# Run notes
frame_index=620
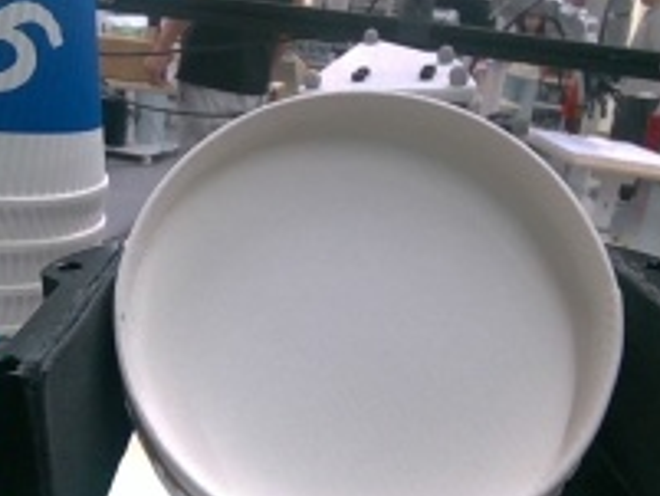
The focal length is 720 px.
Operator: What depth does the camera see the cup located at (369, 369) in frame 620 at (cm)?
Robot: That's 9.3 cm.
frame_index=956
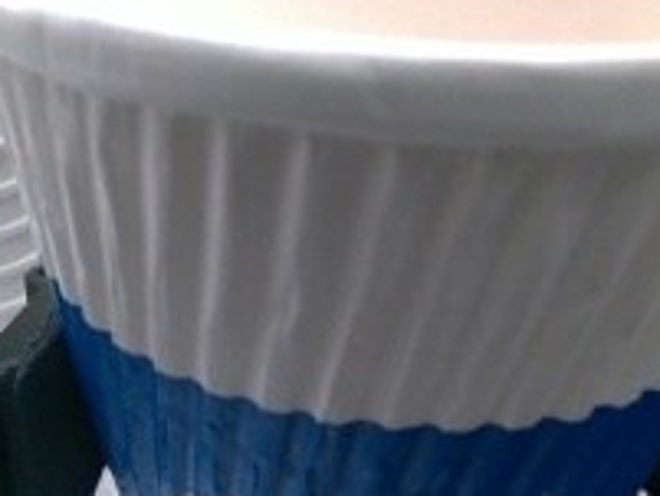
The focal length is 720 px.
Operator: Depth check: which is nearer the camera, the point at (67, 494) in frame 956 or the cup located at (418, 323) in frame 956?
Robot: the cup located at (418, 323) in frame 956
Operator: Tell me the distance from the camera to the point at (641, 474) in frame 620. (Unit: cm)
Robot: Roughly 9.3 cm from the viewpoint.
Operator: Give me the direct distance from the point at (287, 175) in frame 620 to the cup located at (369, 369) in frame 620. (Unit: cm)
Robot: The distance is about 3.2 cm.
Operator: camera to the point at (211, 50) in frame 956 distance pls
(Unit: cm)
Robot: 4.0 cm from the camera.
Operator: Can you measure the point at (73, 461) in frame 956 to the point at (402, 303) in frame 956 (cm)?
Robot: I'd say 5.1 cm.
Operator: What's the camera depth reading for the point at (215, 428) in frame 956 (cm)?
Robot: Looks like 6.1 cm.
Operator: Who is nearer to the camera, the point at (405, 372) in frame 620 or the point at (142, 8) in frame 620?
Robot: The point at (405, 372) in frame 620 is the nearer one.
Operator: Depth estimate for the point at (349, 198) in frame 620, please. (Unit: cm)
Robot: Looks like 10.7 cm.
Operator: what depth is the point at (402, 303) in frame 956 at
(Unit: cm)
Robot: The point at (402, 303) in frame 956 sits about 5.0 cm away.
